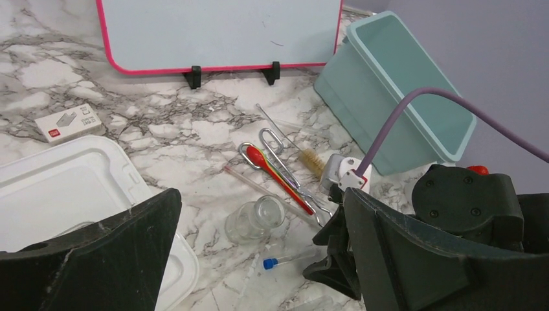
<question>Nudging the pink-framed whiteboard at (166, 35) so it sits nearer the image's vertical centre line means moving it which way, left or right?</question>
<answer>Right</answer>
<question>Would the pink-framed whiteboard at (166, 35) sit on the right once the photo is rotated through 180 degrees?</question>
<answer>Yes</answer>
